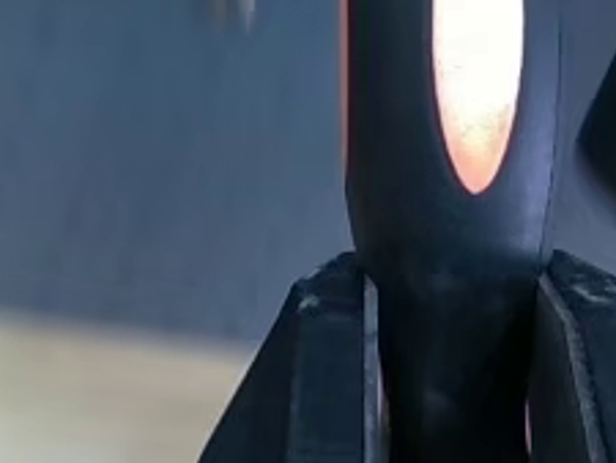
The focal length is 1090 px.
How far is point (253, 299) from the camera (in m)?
0.409
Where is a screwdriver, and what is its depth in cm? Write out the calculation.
Position in the image: (453, 69)
Endpoints: (346, 195), (548, 195)
Size in pixels = 548 − 346 = 202 px
Real size ≈ 2.1 cm
Distance from the camera = focal length × real size / size in pixels = 1090 × 2.1 / 202 = 11.3 cm
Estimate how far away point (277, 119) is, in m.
0.344
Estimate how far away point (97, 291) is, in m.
0.394
